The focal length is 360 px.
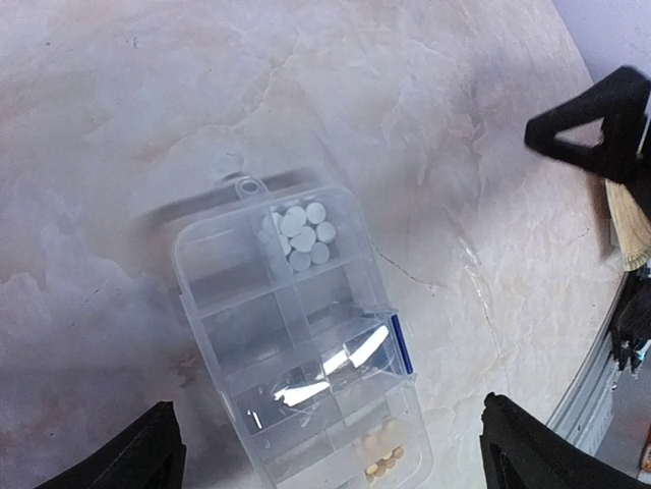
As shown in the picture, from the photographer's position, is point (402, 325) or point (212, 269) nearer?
point (212, 269)

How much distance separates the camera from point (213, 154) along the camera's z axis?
123mm

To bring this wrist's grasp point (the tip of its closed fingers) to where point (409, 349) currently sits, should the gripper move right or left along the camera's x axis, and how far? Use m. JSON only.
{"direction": "right", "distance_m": 0.036}

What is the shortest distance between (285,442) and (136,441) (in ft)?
0.219

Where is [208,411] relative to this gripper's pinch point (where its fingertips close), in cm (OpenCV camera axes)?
(-4.2, 0.7, 1.7)

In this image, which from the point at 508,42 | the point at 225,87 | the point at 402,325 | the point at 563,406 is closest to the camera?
the point at 225,87

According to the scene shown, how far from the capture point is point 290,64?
0.143m

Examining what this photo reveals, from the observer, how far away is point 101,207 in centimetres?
10.2

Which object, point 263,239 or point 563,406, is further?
point 563,406

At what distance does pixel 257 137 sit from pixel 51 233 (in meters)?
0.083

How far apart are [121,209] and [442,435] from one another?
0.580 ft

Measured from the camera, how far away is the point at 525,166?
8.87 inches

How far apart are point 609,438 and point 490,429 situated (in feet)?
1.278

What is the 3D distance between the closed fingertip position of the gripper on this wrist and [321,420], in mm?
41

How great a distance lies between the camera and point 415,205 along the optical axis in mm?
166

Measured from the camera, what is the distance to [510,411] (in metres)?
0.079

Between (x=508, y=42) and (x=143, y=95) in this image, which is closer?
(x=143, y=95)

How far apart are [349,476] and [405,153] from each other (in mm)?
151

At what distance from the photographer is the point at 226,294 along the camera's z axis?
0.120 metres

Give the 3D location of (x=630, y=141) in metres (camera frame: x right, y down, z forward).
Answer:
(0.159, -0.054, 0.135)

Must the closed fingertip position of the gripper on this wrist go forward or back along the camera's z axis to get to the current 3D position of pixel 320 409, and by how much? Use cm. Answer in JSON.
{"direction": "forward", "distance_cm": 3.7}

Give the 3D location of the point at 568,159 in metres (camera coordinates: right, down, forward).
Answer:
(0.121, -0.043, 0.148)

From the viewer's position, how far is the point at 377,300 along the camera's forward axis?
15.0cm

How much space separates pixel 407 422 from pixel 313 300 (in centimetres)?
7.6

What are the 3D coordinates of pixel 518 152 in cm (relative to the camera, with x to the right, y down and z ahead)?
(13.5, -6.5, 22.3)

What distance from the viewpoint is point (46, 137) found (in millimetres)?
94

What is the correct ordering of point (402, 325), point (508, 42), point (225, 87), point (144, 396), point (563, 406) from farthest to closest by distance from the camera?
point (508, 42) > point (563, 406) > point (402, 325) > point (225, 87) > point (144, 396)
